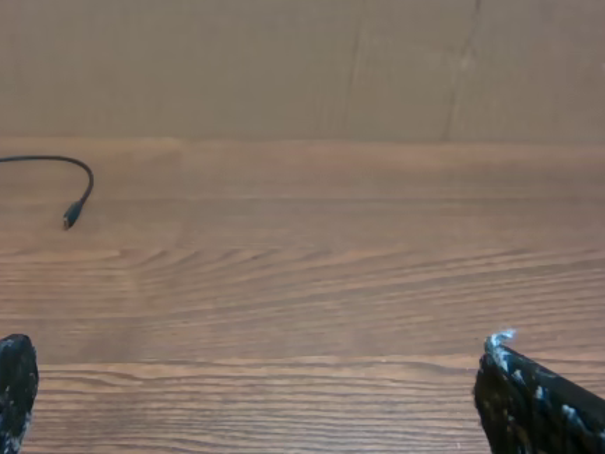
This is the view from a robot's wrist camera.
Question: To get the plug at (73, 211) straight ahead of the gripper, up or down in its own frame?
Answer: Move the gripper down.

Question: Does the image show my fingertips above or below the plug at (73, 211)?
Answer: In the image, the fingertips are below the plug at (73, 211).

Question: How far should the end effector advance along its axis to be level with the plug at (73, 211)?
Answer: The plug at (73, 211) is 316 mm ahead.

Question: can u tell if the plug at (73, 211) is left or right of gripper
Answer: Left, as far as I can tell.

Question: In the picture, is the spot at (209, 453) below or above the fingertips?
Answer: The spot at (209, 453) appears below the fingertips in the picture.

